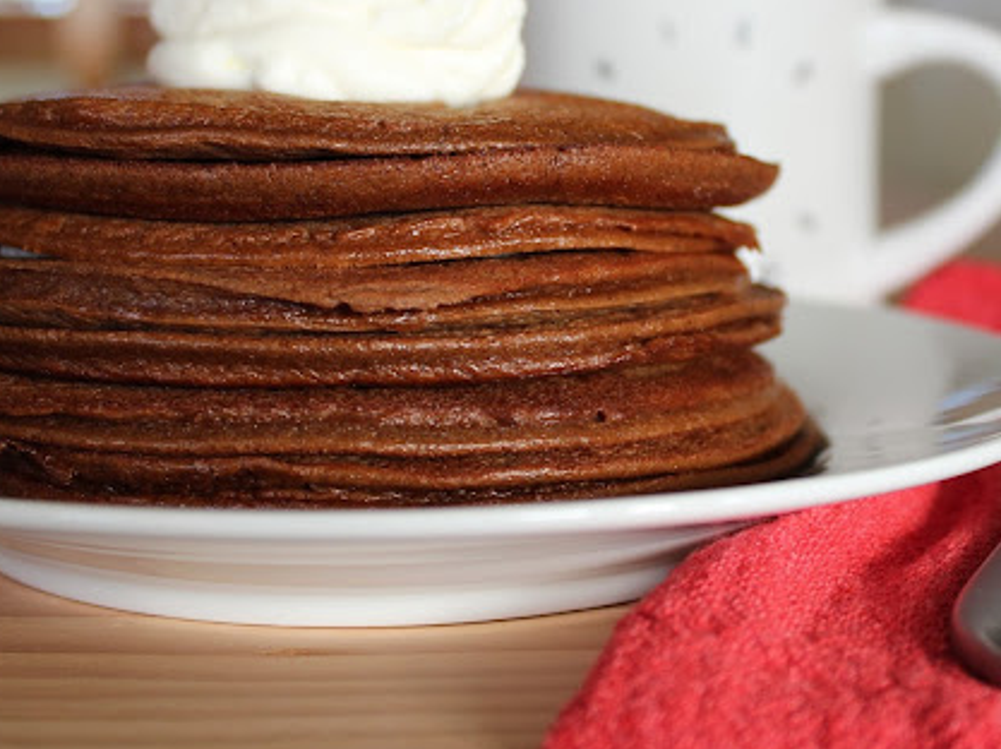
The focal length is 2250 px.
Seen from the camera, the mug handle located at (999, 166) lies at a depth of 20 inches.
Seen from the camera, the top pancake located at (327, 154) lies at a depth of 12 inches.
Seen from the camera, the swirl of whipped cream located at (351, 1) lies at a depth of 14 inches.
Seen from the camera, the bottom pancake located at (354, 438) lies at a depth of 12 inches.
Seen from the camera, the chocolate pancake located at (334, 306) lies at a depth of 12 inches.
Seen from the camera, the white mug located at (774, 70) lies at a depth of 19 inches.
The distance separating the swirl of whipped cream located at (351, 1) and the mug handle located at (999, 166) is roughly 8 inches.
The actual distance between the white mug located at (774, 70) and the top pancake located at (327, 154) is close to 8 inches.
